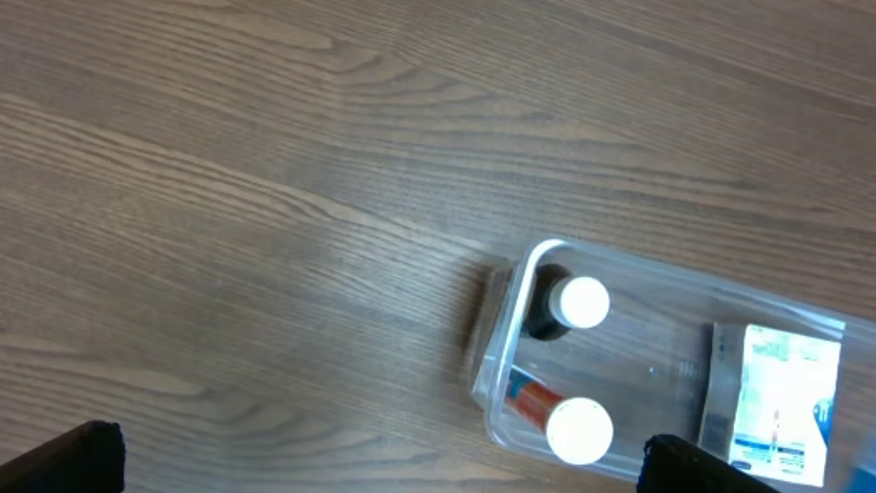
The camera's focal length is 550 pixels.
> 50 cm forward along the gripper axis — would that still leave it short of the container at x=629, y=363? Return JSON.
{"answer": false}
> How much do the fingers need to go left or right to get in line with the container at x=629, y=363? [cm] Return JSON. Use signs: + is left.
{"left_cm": -19.7}
